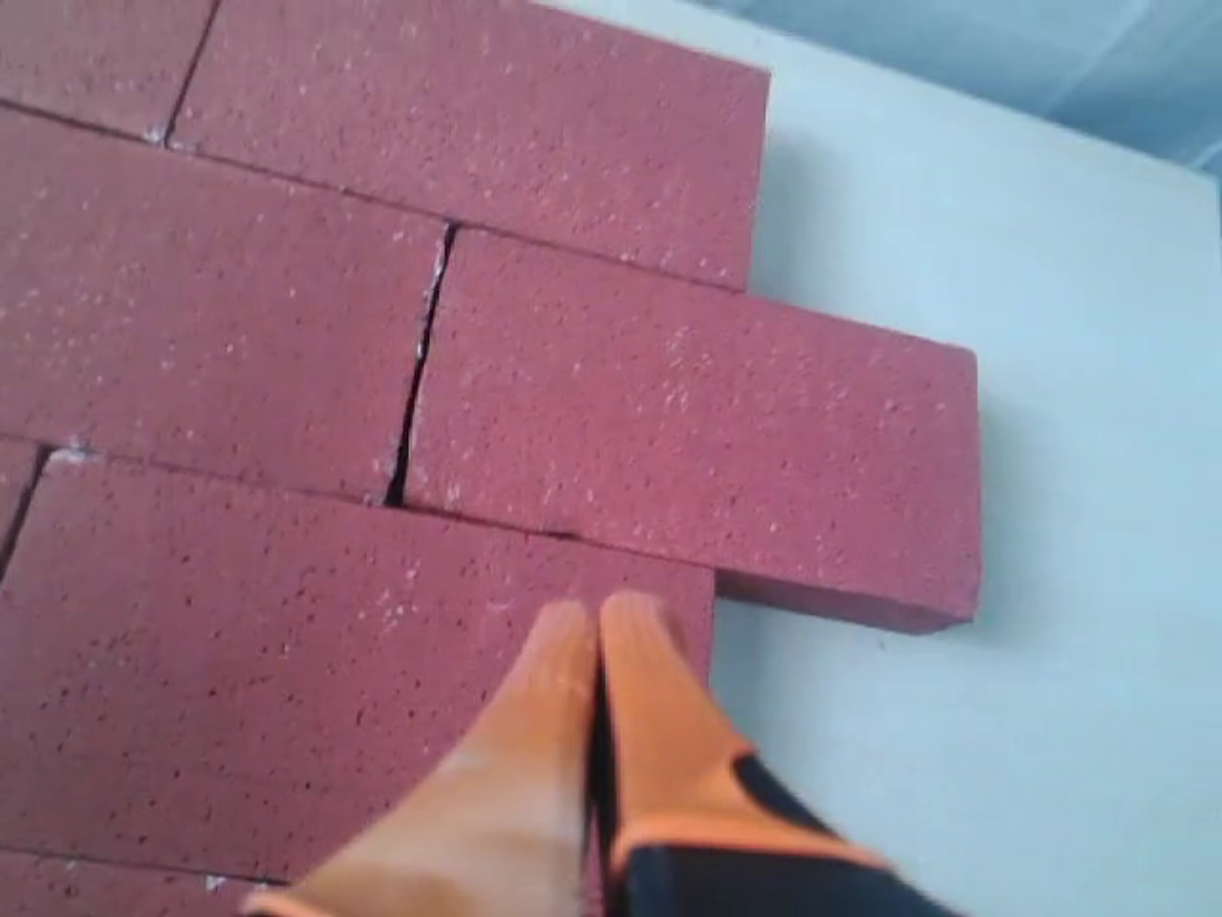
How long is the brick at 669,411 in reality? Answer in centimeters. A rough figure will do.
23 cm

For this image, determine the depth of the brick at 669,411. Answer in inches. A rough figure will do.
15 in

